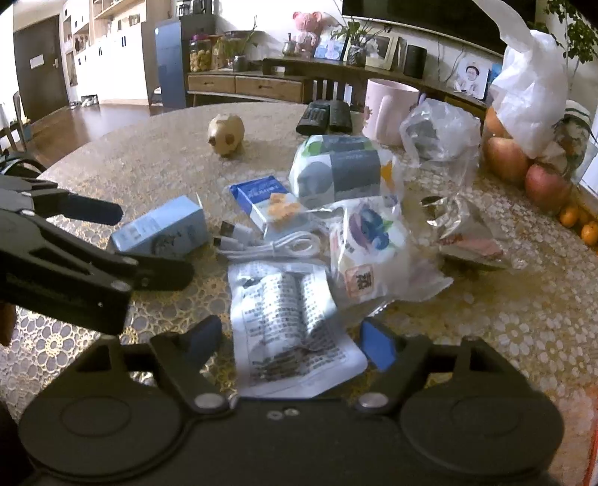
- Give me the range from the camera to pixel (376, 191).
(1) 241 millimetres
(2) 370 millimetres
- (1) 241 millimetres
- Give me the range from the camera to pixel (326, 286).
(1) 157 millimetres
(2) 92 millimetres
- (1) 157 millimetres
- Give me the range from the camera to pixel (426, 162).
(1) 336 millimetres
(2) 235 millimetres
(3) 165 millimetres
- (1) 336 millimetres
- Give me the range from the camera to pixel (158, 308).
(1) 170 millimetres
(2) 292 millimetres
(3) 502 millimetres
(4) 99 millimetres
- (1) 170 millimetres
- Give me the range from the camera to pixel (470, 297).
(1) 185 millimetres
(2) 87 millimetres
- (1) 185 millimetres
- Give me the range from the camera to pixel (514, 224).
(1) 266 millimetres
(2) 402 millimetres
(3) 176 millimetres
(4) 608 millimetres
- (1) 266 millimetres
